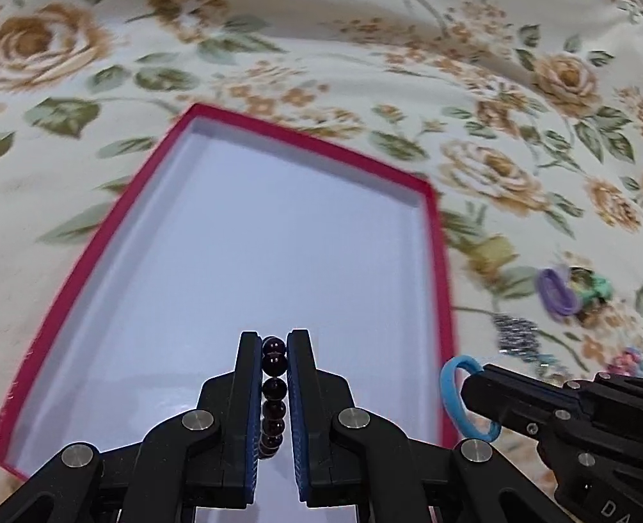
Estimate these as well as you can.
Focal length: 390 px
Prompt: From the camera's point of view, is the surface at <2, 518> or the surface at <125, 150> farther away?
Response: the surface at <125, 150>

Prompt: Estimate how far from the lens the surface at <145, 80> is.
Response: 35 cm

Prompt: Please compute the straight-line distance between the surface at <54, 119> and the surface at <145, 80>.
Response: 11 cm

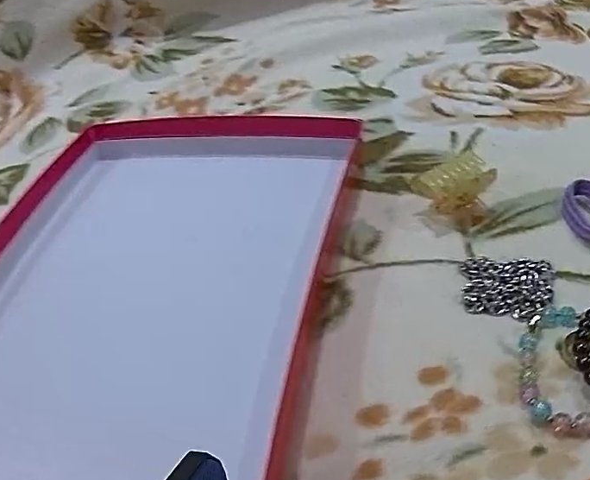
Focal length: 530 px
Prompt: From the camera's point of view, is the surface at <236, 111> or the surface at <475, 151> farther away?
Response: the surface at <236, 111>

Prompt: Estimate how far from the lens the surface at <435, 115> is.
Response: 37 cm

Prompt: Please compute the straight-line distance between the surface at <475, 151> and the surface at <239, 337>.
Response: 19 cm

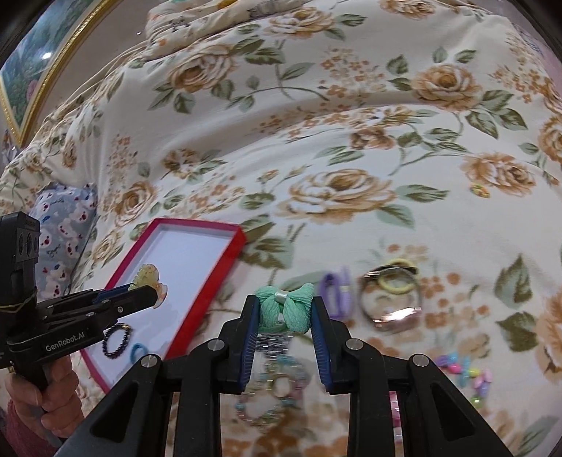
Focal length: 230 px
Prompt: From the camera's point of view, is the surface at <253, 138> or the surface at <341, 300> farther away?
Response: the surface at <253, 138>

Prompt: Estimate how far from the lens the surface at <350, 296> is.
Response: 20 cm

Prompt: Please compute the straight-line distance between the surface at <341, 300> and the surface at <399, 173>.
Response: 21 cm

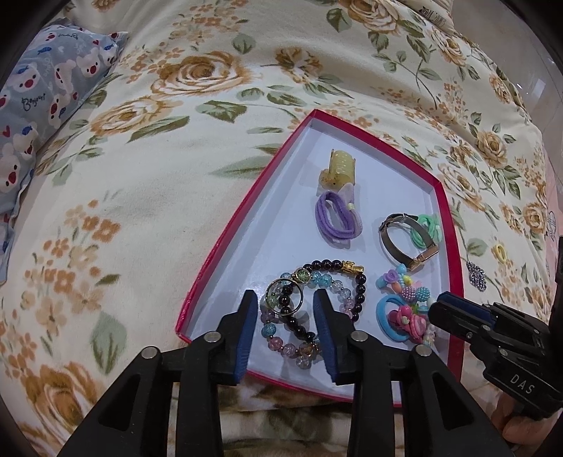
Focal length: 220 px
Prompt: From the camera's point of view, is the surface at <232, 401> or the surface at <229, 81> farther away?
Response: the surface at <229, 81>

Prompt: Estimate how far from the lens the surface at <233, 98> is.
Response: 30 cm

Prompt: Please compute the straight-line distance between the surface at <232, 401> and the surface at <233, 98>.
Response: 39 cm

